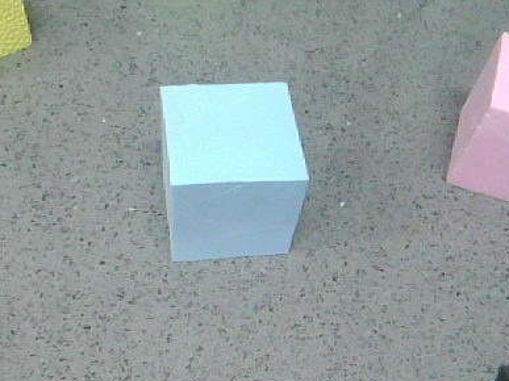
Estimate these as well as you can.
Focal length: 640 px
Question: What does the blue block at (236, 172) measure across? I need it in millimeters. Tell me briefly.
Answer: The breadth of the blue block at (236, 172) is about 61 mm.

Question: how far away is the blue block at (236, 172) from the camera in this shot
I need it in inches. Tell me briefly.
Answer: Relative to the camera, the blue block at (236, 172) sits at a depth of 10.9 in.

